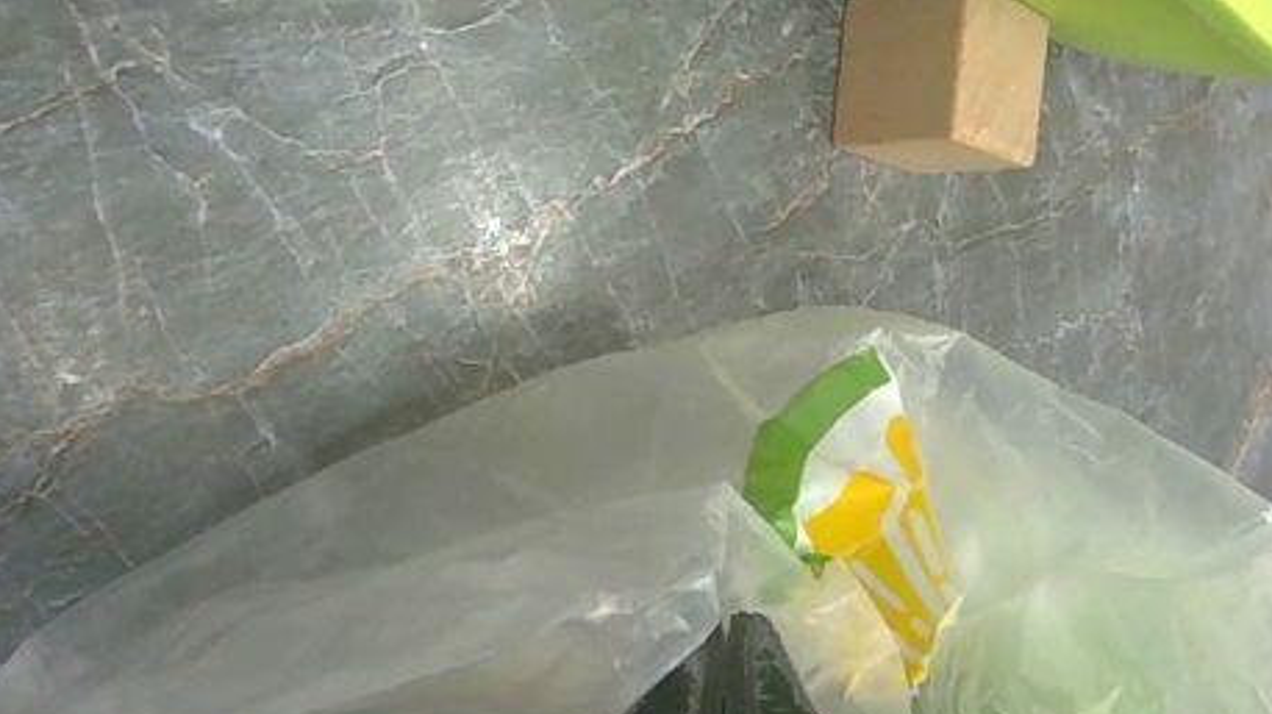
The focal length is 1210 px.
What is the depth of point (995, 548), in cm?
18.2
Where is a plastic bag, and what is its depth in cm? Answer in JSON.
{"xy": [351, 673], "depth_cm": 16.1}
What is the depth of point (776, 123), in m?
0.232
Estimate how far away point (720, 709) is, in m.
0.112
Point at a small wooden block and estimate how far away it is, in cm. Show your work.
Position in the image: (945, 48)
Edges: (839, 65), (1041, 84)
Size in the image = √((1041 − 839)² + (84 − 65)²) = 203 px
Physical size ≈ 4.0 cm
Distance from the camera = focal length × physical size / size in the image = 1210 × 4.0 / 203 = 23.8 cm
